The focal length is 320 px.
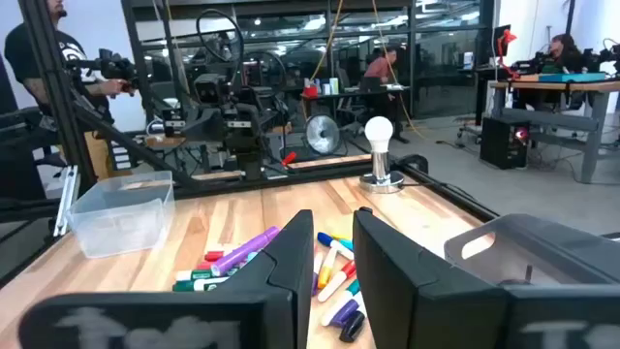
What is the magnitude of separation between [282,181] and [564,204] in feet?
8.581

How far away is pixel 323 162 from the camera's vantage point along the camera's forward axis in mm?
918

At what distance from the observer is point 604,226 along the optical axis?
206.6 cm

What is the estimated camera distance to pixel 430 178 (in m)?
0.689

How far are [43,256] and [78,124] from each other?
0.271 meters

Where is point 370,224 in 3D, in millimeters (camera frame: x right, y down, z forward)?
(19, 15, 94)

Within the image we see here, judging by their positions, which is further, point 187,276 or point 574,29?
point 574,29

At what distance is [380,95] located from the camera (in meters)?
4.958

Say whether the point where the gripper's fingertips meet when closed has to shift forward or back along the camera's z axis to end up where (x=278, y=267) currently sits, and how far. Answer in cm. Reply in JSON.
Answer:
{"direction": "back", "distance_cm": 4.2}

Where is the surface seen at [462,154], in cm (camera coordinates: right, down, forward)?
(190.3, -22.5, 387.8)

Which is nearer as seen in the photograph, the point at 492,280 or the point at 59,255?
the point at 492,280

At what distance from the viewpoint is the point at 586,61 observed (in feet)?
9.803

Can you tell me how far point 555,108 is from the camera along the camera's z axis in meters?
3.257

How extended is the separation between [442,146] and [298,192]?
4058 millimetres

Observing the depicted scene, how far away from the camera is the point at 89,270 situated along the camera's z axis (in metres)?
0.467

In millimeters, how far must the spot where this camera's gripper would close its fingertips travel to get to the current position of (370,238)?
22

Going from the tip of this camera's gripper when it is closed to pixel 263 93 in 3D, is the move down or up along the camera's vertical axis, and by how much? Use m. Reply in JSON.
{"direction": "up", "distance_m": 0.221}

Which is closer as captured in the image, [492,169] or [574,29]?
[492,169]

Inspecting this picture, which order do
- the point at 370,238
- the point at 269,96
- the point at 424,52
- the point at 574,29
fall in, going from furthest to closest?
the point at 424,52
the point at 574,29
the point at 269,96
the point at 370,238

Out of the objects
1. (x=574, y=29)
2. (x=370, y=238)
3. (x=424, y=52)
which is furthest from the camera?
(x=424, y=52)

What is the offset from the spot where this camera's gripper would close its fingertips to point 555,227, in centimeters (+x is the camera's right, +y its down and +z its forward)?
(25.3, 3.9, 22.3)

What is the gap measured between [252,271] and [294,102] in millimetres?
4766

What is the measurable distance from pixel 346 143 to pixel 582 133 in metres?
2.729

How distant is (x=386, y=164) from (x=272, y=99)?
14.51 inches

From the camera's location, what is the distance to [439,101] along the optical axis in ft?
16.521

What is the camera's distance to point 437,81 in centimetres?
494.5

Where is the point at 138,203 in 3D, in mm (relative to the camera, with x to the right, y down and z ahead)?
(-362, 64, 672)
